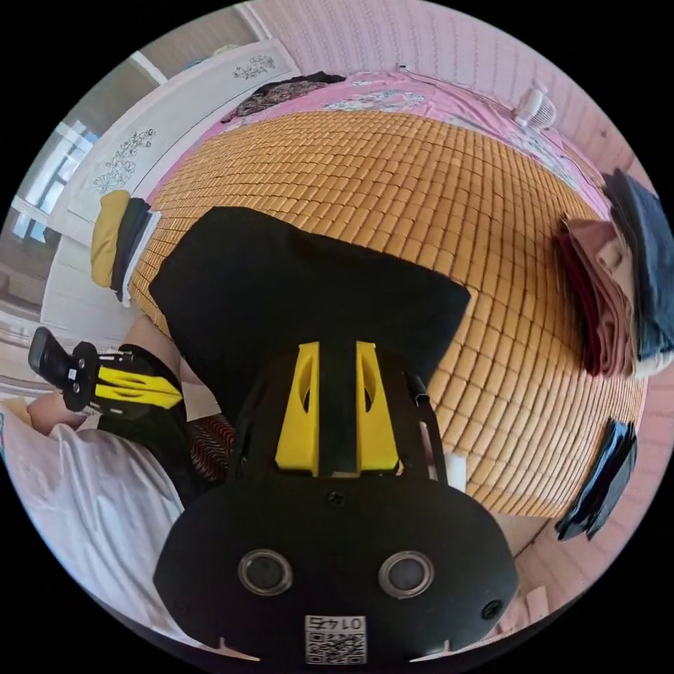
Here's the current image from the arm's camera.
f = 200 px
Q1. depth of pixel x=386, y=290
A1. The depth is 21.8 centimeters.

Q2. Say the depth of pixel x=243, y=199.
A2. Its depth is about 32.6 centimeters.

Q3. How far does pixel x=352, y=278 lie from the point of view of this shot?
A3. I'd say 22.9 centimeters.

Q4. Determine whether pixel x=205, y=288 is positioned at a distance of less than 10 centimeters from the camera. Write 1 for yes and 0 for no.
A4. 0

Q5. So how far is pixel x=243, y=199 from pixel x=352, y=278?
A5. Roughly 33.2 centimeters in a straight line.

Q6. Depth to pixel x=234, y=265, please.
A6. Pixel x=234, y=265 sits about 26.7 centimeters away.

